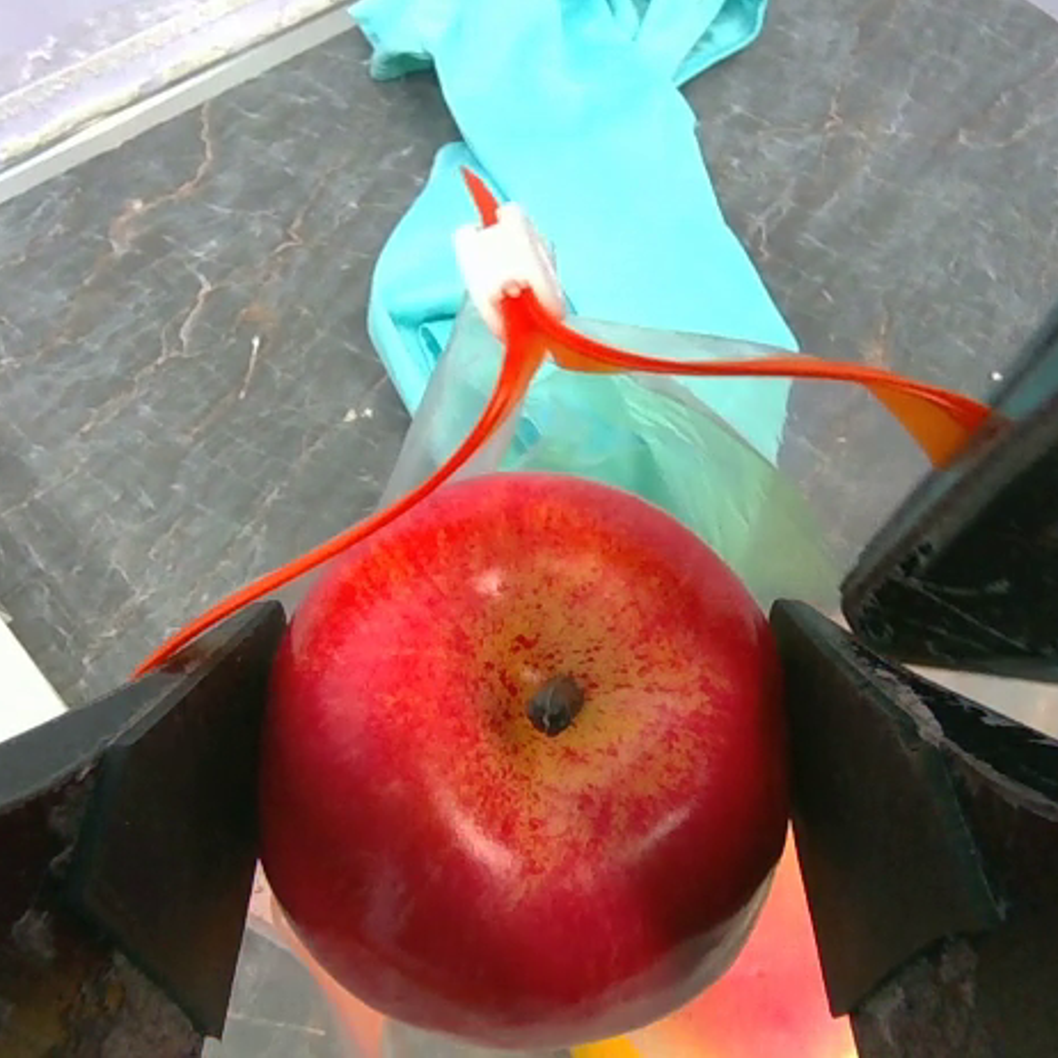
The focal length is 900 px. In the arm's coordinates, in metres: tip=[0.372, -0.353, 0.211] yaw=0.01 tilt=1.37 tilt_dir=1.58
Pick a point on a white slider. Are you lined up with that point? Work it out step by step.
White slider: pixel (507, 257)
Where the gripper would land if it went straight down: (528, 622)
Offset right in the picture ≈ -0.003 m
Offset up in the picture ≈ 0.026 m
Picture right, in the arm's axes = (cos(yaw), sin(yaw)) = (cos(0.01), sin(0.01)) = (1.000, 0.010)
Picture up, in the arm's axes = (-sin(yaw), cos(yaw)) = (-0.010, 1.000)
Move = offset right · picture right + offset up · picture up = -0.003 · (1.000, 0.010) + 0.026 · (-0.010, 1.000) = (-0.003, 0.026) m
Target = tip + move = (0.372, -0.353) + (-0.003, 0.026) = (0.369, -0.327) m
Length of the move = √((-0.003)² + 0.026²) = 0.026 m
Lined up (within 0.02 m)? 0.026 ≥ 0.02, so no
